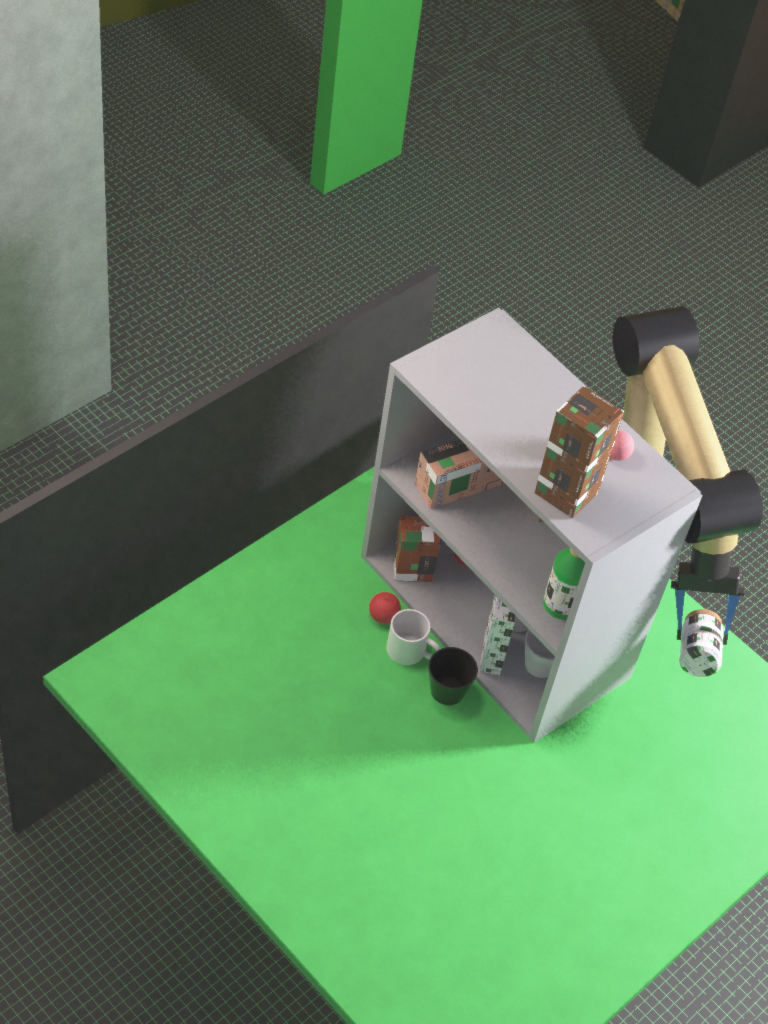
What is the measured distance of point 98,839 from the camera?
376.0 centimetres

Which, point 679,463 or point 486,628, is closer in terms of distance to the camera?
point 679,463

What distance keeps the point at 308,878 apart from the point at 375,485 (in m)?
0.716

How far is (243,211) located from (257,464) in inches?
71.85

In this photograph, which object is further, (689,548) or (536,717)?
(689,548)

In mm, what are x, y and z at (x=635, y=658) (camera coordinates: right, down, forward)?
(459, 267, 3133)

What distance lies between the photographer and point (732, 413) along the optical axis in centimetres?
475.9

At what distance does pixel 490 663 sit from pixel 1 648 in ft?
2.991

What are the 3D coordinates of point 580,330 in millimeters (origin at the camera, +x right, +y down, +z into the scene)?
(561, -518, 4901)

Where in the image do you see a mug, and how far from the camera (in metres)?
(409, 637), 3.195 metres

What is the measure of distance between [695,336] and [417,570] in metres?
0.688

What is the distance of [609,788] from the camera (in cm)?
304.2

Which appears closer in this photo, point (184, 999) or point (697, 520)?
point (697, 520)

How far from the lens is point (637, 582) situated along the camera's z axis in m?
2.857

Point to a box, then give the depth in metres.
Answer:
(452, 474), 2.986 metres

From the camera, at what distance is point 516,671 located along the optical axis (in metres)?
3.161

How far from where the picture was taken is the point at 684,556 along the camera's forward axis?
442.5cm

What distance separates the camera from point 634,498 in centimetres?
275.5

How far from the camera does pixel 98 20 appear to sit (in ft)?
12.007
